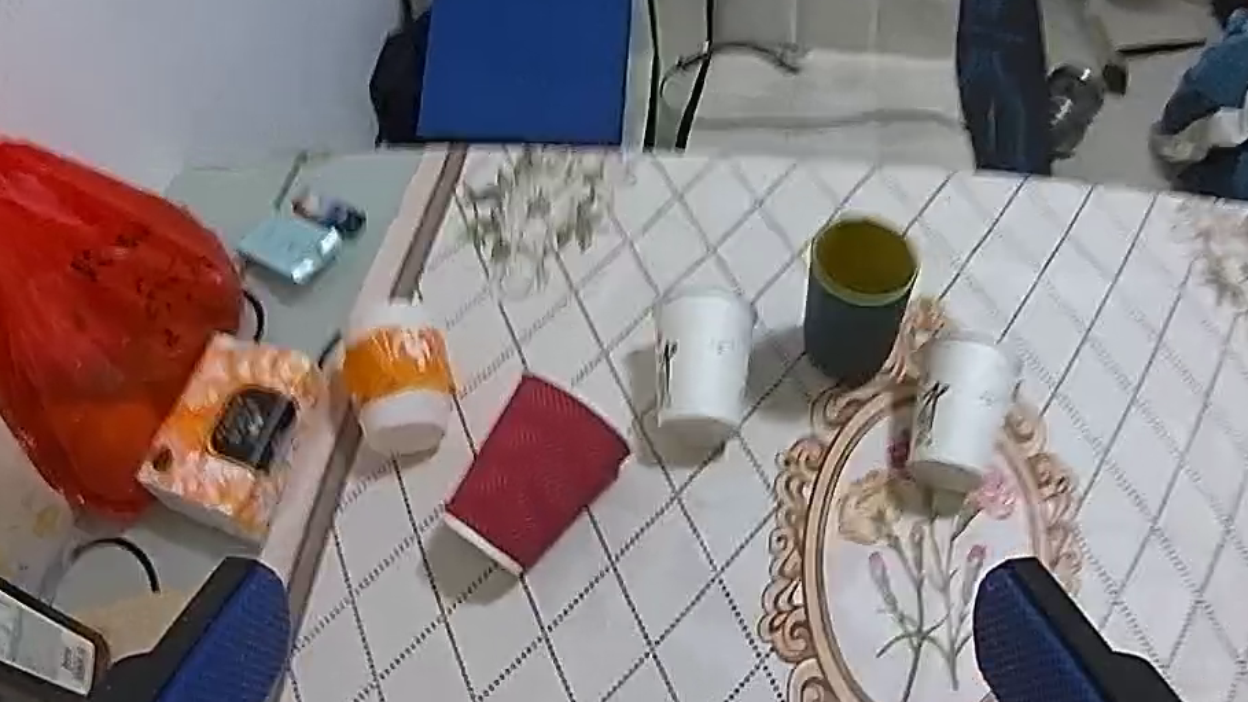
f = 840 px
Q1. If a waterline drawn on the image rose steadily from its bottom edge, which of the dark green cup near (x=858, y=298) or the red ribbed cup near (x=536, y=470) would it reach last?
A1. The dark green cup

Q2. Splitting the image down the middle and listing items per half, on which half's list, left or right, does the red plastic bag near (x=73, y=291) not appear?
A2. Right

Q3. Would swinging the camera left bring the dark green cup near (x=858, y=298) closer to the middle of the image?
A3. No

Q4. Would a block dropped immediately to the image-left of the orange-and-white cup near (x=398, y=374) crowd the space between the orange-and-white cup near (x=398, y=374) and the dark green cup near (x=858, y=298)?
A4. No

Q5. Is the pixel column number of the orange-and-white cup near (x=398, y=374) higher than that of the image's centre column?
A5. No

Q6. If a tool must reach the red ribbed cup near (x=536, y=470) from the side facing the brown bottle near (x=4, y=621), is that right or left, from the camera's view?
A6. Left

